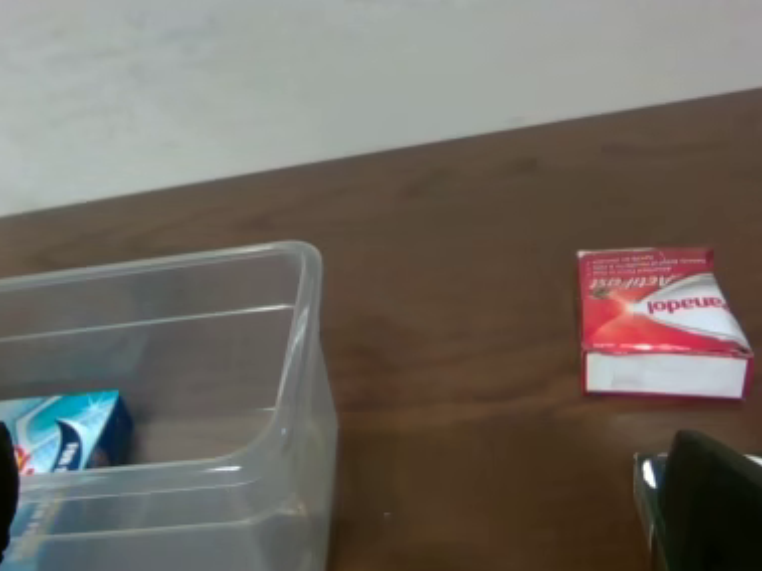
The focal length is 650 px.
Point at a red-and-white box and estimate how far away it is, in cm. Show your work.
Position in the image: (662, 340)
Opposite edges: (582, 322), (736, 322)
Size in pixels = 736 − 582 = 154 px
Actual size ≈ 6.7 cm
Distance = focal length × actual size ÷ size in pixels = 650 × 6.7 ÷ 154 = 28.3 cm
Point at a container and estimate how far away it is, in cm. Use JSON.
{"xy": [194, 525], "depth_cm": 21.0}
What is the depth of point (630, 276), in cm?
32.7
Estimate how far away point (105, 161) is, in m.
0.63
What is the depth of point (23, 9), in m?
0.56
